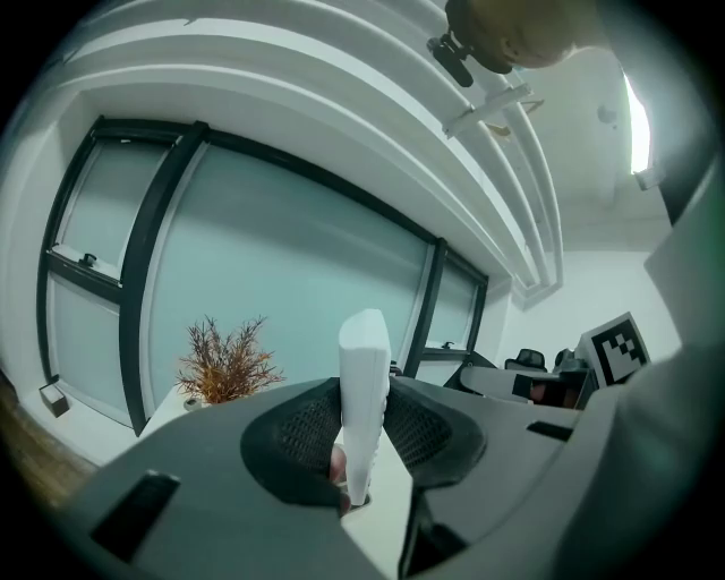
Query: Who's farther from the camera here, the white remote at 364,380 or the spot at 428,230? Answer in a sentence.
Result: Depth comparison of the white remote at 364,380 and the spot at 428,230: the farther is the spot at 428,230.
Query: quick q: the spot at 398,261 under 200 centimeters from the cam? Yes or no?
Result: Yes.
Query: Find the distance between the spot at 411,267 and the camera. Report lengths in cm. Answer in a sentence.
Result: The z-distance from the camera to the spot at 411,267 is 119.5 centimeters.
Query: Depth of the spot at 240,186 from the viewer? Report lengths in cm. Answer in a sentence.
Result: In this image, the depth of the spot at 240,186 is roughly 66.9 centimeters.
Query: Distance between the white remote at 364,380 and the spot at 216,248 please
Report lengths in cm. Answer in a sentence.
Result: The segment joining the white remote at 364,380 and the spot at 216,248 has a length of 91.8 centimeters.
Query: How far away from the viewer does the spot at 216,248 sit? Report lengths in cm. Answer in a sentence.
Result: The distance from the camera to the spot at 216,248 is 64.8 centimeters.
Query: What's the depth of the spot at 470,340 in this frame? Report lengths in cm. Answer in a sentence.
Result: Along the camera's viewing axis, the spot at 470,340 is 156.3 centimeters out.
